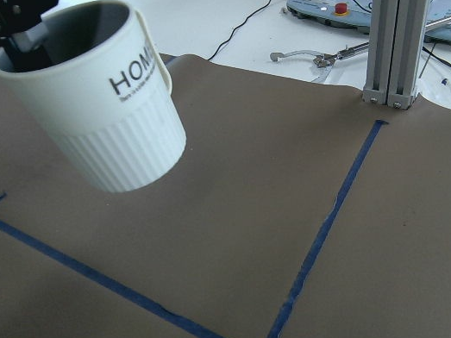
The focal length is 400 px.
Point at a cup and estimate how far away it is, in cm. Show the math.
Position in the image: (102, 103)
Edge pixels: (51, 138), (154, 49)
Apparent size = √((154 - 51)² + (138 - 49)²) = 136 px
Actual size ≈ 9.9 cm
Depth = focal length × actual size / apparent size = 400 × 9.9 / 136 = 29.1 cm
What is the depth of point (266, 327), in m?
0.352
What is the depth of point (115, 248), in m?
0.431
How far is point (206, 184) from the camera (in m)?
0.489
